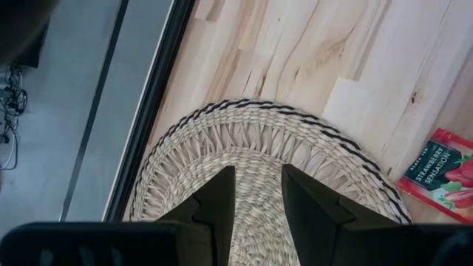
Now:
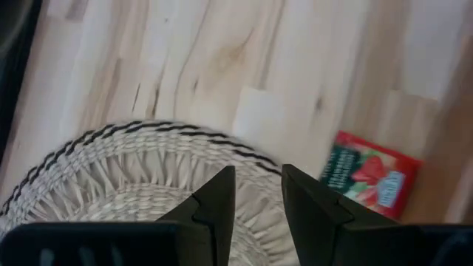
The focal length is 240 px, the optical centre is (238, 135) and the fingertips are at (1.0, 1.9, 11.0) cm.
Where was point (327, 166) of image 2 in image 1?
[417, 160]
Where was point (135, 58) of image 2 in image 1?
[251, 49]
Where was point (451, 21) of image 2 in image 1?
out of view
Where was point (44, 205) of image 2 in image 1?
[176, 152]
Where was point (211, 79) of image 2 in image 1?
[310, 69]
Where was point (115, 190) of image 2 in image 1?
[223, 149]
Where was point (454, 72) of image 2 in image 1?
out of view
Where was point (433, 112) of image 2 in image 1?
out of view
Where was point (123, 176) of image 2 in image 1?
[230, 140]
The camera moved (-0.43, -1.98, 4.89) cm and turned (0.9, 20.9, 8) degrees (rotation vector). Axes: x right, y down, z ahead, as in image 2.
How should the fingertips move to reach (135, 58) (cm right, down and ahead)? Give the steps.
Same point in image 1: (251, 49)
Lens distortion: small
With the camera's turn undone = (251, 49) rotated by (-0.9, -20.9, -8) degrees = (149, 54)
Parallax in x = 149 − 135 = 14 px
Pixels from centre = 149 − 238 = -89 px
Depth = (focal length × move right − pixels from centre × move ahead) / parallax = (240 × (-0.43) − (-89) × 4.89) / 14 = (-103.2 − (-435.21)) / 14 = 332.01 / 14 = 23.7 cm
Right of the camera = (x − centre x) × depth / focal length = (135 − 238) × 23.7 / 240 = -10.2 cm
Down from the camera = (y − centre y) × depth / focal length = (58 − 135) × 23.7 / 240 = -7.6 cm
Offset = (right, down, depth) − fingertips = (-10.2, -7.6, 23.7) − (1.0, 1.9, 11.0) = (-11.2, -9.5, 12.7) cm
Between the fingers? no
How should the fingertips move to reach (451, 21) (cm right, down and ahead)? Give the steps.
Same point in image 1: out of view, so can't triangulate
Depth by eye ≈ 20.9 cm
Right of the camera ≈ 18.8 cm
Down from the camera ≈ -10.0 cm
Offset = (right, down, depth) − fingertips = (18.8, -10.0, 20.9) − (1.0, 1.9, 11.0) = (17.8, -11.9, 9.9) cm
Between the fingers? no
